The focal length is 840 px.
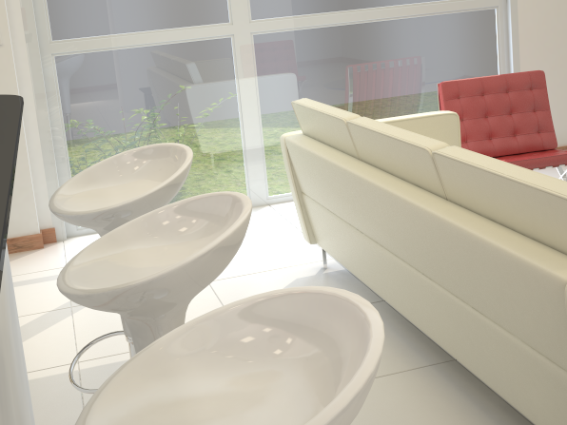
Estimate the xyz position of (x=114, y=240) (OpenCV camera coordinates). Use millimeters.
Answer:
(-404, 65, 2027)

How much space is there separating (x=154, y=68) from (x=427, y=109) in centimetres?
199

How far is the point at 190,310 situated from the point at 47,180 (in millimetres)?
1790

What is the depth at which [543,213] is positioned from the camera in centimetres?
217

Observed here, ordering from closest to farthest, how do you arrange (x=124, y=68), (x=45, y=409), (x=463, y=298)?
(x=463, y=298) → (x=45, y=409) → (x=124, y=68)

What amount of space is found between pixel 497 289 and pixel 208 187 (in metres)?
3.54

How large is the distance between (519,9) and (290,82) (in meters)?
1.79

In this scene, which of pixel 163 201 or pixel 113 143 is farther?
pixel 113 143

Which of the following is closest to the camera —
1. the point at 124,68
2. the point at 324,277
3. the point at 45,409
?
the point at 45,409

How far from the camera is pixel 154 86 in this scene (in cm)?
547

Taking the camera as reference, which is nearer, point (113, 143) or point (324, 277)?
point (324, 277)

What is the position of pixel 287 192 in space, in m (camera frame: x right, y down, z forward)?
(0.03, -0.14, 5.90)

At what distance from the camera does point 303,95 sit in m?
5.77

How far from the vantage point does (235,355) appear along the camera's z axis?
1357 mm

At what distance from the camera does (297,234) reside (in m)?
5.13

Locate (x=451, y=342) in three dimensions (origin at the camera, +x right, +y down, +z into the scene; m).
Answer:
(0.58, 0.44, 2.94)

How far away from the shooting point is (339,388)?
117 cm

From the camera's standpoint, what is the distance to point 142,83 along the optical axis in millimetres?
5444

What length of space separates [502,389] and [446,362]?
65 cm

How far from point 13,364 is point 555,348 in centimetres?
140

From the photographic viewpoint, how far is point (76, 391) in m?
3.36

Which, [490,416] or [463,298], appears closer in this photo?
[463,298]

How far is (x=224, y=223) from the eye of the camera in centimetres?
195
